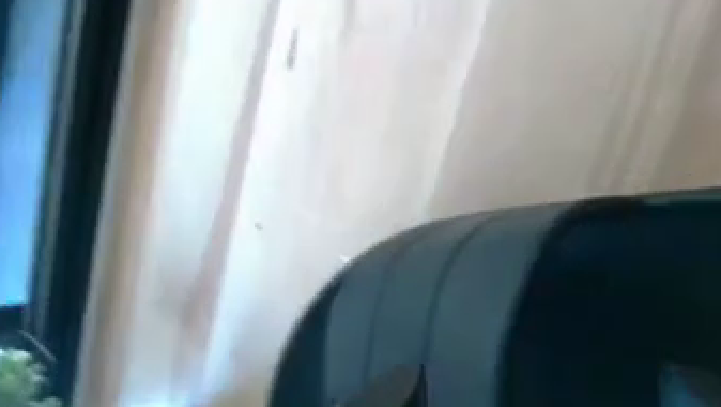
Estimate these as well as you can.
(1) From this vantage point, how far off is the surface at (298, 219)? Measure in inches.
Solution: 10.0
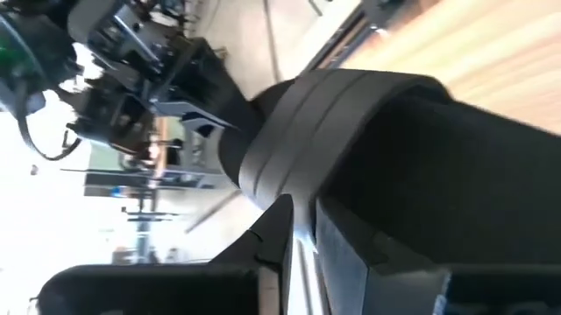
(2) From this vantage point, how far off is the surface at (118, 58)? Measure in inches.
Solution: 7.1
